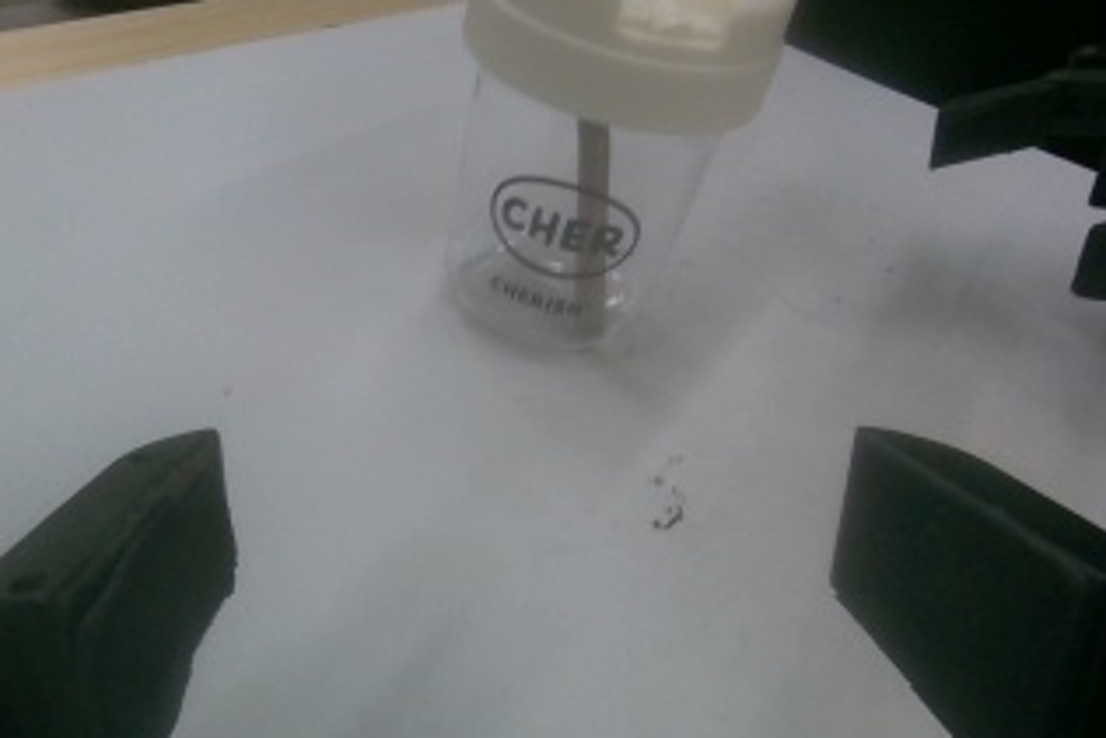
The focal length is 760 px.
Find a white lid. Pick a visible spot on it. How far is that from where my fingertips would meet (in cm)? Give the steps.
Where the fingertips would meet: pixel (527, 463), depth ~ 11.2 cm
White lid: pixel (652, 64), depth ~ 17.2 cm
Forward = object depth - fingertip depth = 17.2 - 11.2 = 6.0 cm
Right of the fingertips ~ 3.4 cm
Down from the fingertips ~ -8.7 cm
Straight-line distance = sqrt(forward**2 + right**2 + down**2) = sqrt(6.0**2 + 3.4**2 + (-8.7)**2) = 11.1 cm
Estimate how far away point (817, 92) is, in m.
0.472
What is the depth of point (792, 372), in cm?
27.2
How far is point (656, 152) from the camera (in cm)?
19.5
